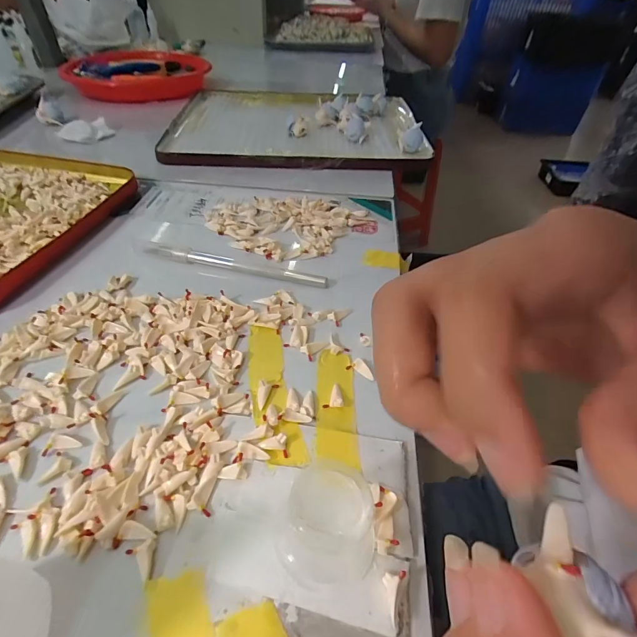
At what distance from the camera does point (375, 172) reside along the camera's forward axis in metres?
0.393

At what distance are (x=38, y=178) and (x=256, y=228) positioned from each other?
0.755ft

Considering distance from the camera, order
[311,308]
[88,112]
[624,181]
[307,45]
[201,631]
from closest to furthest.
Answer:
1. [201,631]
2. [311,308]
3. [88,112]
4. [307,45]
5. [624,181]

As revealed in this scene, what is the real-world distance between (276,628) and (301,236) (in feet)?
0.799

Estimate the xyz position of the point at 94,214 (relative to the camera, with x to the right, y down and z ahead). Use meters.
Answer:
(-0.187, -0.087, 0.304)

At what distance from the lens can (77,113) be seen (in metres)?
0.493

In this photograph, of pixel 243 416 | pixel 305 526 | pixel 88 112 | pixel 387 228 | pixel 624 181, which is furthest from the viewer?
pixel 624 181

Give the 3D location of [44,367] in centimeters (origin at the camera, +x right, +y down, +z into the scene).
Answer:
(-15.1, 2.7, 20.1)

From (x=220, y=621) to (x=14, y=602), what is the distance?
66 mm

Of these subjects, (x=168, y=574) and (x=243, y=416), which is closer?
(x=168, y=574)

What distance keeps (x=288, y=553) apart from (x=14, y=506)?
0.117 m

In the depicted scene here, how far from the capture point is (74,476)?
15.8 centimetres

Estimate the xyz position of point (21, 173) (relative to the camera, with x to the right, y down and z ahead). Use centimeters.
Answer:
(-28.8, -14.0, 35.0)

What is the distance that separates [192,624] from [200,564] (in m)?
0.017

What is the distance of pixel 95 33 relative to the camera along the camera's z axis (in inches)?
25.14

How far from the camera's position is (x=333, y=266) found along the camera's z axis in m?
0.276

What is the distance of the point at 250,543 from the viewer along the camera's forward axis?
0.467ft

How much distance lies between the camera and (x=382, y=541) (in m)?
0.141

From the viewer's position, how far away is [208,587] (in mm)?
133

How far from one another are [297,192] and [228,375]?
225 millimetres

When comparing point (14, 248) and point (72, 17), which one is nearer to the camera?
point (14, 248)

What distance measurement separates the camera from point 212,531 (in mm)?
146

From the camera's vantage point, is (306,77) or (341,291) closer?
(341,291)
